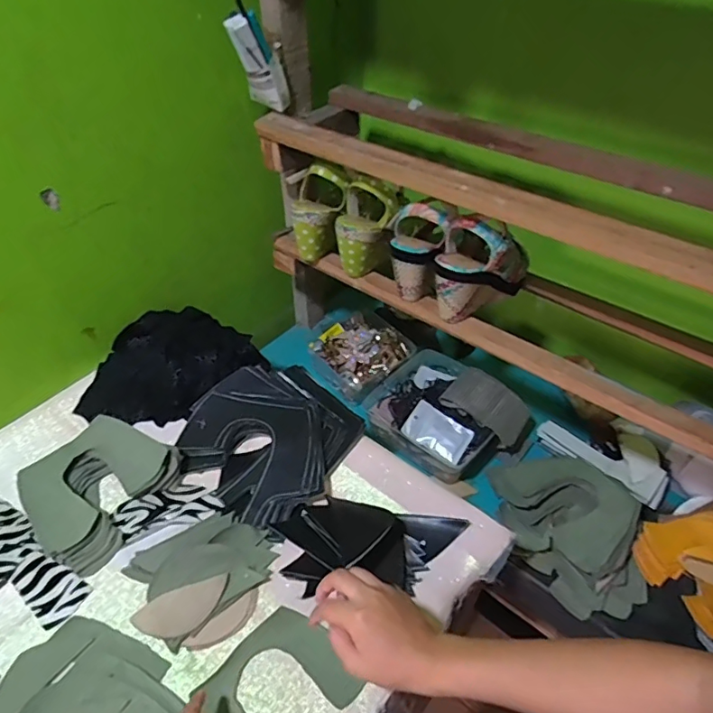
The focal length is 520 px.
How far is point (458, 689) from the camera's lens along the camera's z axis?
0.409 meters

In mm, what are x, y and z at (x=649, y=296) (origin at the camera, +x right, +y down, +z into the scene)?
(487, -100, 858)

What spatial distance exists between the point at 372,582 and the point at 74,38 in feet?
2.208

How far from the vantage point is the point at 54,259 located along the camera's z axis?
0.678m

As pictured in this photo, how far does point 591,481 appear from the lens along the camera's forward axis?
0.765m

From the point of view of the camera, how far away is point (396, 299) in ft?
2.478

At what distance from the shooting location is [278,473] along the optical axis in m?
0.654

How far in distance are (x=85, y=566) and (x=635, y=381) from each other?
929mm

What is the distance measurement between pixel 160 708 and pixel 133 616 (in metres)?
0.095

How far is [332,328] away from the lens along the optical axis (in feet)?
3.291

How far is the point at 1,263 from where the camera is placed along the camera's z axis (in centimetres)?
63.6

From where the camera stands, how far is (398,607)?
0.446 m

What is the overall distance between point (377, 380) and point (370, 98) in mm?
457

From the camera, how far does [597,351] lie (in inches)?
38.19

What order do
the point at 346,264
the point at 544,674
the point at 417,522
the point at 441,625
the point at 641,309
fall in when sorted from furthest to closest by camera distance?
the point at 641,309, the point at 346,264, the point at 417,522, the point at 441,625, the point at 544,674

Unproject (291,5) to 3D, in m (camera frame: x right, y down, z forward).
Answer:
(-0.089, -0.482, 0.708)

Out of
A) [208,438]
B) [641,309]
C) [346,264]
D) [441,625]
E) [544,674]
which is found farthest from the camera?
[641,309]

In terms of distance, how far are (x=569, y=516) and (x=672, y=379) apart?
1.176 feet

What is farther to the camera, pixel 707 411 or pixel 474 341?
pixel 707 411

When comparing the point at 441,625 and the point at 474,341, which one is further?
the point at 474,341

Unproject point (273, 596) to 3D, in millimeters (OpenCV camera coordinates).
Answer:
(-92, 265, 570)

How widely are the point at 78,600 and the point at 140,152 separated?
0.564 meters

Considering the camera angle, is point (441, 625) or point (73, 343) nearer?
point (441, 625)
